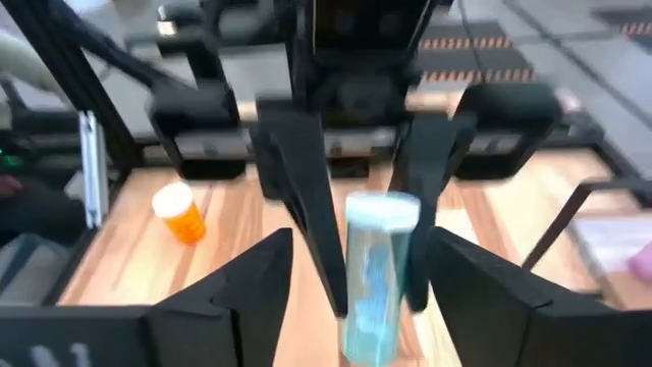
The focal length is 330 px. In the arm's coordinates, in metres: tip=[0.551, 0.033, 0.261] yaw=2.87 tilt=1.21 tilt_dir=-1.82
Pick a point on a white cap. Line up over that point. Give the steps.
White cap: pixel (385, 212)
Spot straight below the gripper: (362, 240)
Error right in the picture ≈ 0.008 m
Error up in the picture ≈ 0.005 m
Picture right, in the arm's axes = (cos(yaw), sin(yaw)) = (cos(2.87), sin(2.87)) = (-0.963, 0.268)
Picture up, in the arm's axes = (-sin(yaw), cos(yaw)) = (-0.268, -0.963)
Move = error right * picture right + error up * picture up = 0.008 * (-0.963, 0.268) + 0.005 * (-0.268, -0.963) = (-0.009, -0.003) m
Target = tip + move = (0.551, 0.033) + (-0.009, -0.003) = (0.542, 0.030) m
Length of the move = sqrt((-0.009)^2 + (-0.003)^2) = 0.009 m
Lined up before moving (within 0.02 m)? 0.009 < 0.02, so yes
